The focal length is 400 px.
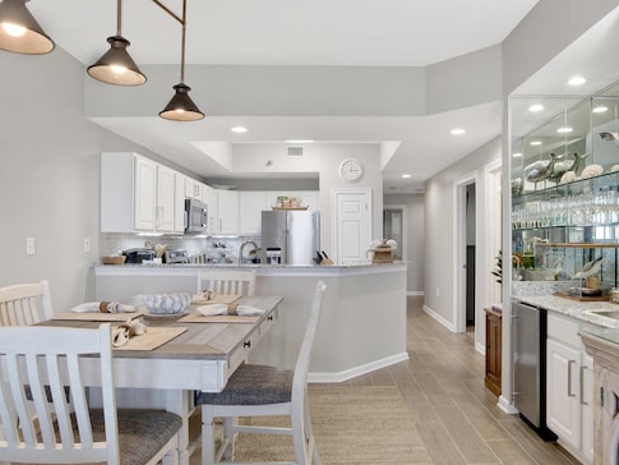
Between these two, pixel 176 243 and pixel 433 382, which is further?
pixel 176 243

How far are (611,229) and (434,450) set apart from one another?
185cm

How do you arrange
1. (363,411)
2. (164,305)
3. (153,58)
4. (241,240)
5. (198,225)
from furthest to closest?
1. (241,240)
2. (198,225)
3. (153,58)
4. (363,411)
5. (164,305)

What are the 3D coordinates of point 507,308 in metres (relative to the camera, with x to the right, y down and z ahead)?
(1.48, 0.57, 2.88)

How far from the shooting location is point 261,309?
2.23 metres

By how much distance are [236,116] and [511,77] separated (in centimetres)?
220

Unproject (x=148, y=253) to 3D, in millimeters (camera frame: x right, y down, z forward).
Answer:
(-1610, 217, 4138)

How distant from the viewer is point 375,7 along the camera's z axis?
261cm

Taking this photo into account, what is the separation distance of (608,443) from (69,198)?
380 cm

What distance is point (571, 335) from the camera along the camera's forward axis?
2.12 meters

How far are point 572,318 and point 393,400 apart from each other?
60.1 inches

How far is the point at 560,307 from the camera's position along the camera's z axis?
233cm

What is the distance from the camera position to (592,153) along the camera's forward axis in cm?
273

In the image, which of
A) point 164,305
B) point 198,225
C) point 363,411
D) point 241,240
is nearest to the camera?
point 164,305

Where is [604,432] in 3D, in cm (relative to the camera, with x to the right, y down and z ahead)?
(102, 69, 130)

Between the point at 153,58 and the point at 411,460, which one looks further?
the point at 153,58

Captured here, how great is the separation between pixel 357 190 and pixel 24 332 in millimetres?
5119

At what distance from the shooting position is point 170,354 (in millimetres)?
1442

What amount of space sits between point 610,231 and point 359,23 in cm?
222

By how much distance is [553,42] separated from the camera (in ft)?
7.61

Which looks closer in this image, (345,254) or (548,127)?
(548,127)

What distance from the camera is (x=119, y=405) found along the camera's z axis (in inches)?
73.1

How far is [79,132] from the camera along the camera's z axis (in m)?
3.55
